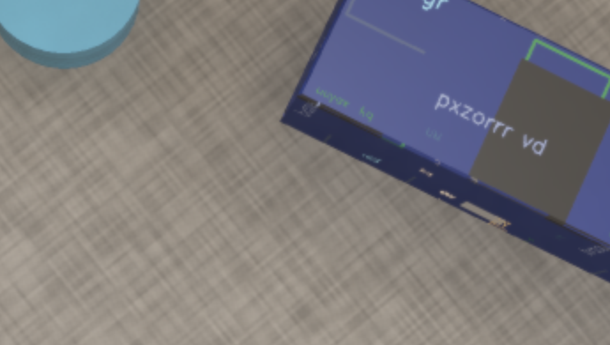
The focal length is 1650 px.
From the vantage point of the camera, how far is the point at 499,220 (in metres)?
0.46

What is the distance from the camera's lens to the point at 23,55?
1.497 ft

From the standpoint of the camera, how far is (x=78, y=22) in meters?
0.44

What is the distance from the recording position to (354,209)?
0.47m

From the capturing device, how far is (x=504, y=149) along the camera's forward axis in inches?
16.97

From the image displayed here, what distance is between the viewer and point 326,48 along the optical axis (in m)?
0.43

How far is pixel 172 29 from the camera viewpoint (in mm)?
466

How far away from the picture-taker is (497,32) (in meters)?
0.43
